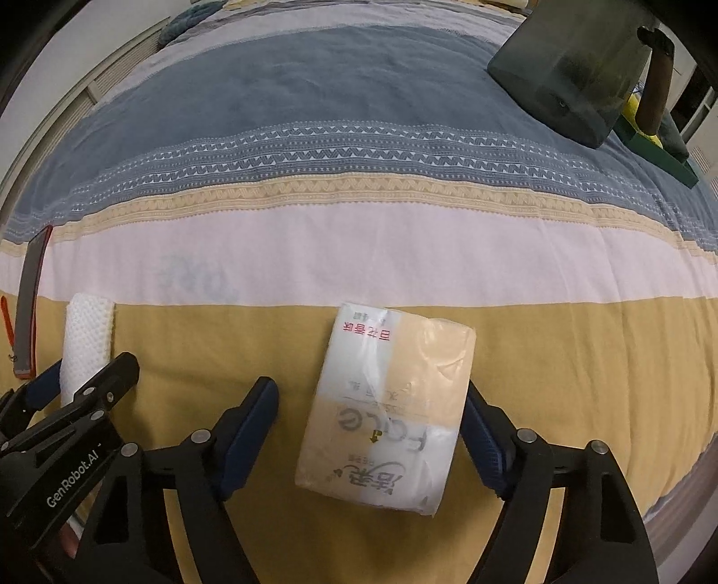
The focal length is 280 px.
[request] Roughly how far is point (275, 540) from point (264, 535) in the actual scene (cm)? Tell me briefly.
[reply] About 0.6 cm.
[request] Could you estimate how far point (153, 442) is from the camera (cm)? Tell me briefly.
[reply] Close to 11.6 cm.
[request] What is the distance between the camera and point (280, 539) (cm)? Answer in a sentence.
[reply] The camera is 10.4 cm from point (280, 539).
